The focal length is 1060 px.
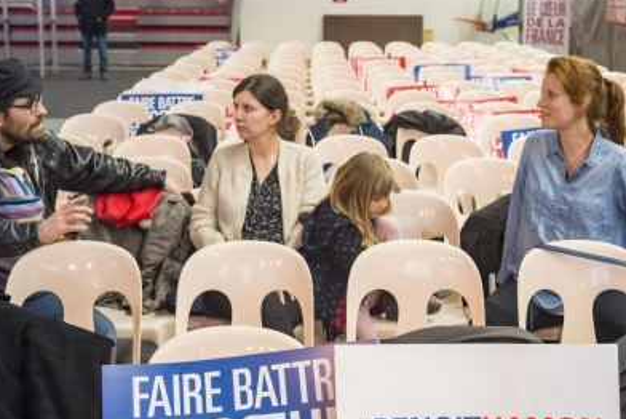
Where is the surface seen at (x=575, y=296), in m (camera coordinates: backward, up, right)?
(-3.57, -0.29, 0.89)

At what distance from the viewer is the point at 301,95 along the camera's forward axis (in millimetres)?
8888

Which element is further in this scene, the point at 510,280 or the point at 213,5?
the point at 213,5

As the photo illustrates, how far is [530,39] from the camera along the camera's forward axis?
15.7 meters

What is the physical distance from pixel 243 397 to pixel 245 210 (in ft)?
6.81

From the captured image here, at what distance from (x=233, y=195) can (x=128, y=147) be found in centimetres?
152

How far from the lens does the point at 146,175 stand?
4184mm

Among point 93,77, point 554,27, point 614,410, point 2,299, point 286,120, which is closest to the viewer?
point 614,410

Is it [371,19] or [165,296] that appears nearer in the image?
[165,296]

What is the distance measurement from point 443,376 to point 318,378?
0.87ft

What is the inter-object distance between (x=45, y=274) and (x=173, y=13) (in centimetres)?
1698

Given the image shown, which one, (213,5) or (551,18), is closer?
(551,18)

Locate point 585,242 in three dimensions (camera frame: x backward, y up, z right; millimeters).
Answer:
(-3647, -113, 937)

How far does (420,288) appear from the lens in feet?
11.8

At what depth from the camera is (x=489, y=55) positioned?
13.4 m

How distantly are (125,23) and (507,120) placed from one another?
14.4 meters

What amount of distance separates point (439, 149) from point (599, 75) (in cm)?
209

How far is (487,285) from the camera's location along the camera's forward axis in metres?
4.74

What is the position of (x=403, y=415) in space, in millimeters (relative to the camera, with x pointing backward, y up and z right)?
(-2081, -403, 177)

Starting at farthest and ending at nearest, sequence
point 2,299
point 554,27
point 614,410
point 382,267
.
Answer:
point 554,27, point 382,267, point 2,299, point 614,410

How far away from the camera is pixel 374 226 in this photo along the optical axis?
12.9 feet

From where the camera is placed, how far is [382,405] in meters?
2.08

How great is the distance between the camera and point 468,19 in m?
20.4
